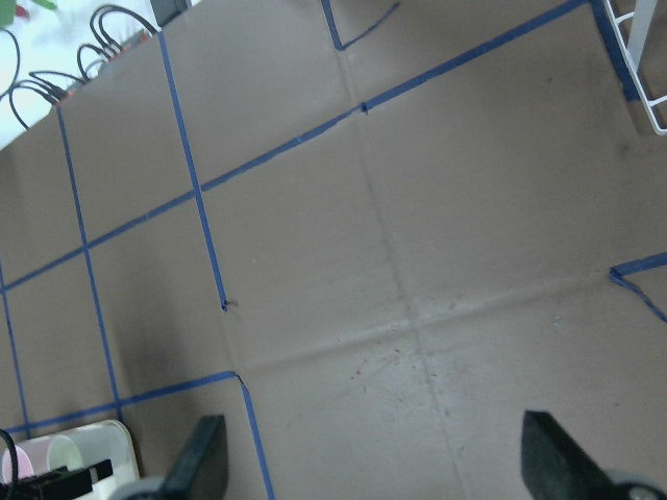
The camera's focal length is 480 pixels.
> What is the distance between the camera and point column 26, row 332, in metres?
Roughly 0.816 metres from the viewpoint.
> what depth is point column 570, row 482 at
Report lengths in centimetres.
That's 11.4 centimetres.
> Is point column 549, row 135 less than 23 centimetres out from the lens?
No.
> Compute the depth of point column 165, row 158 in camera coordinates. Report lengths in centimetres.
Depth: 66.8 centimetres.
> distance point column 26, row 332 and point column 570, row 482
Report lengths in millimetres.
~914 millimetres
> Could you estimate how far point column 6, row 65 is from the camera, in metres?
0.982 metres.
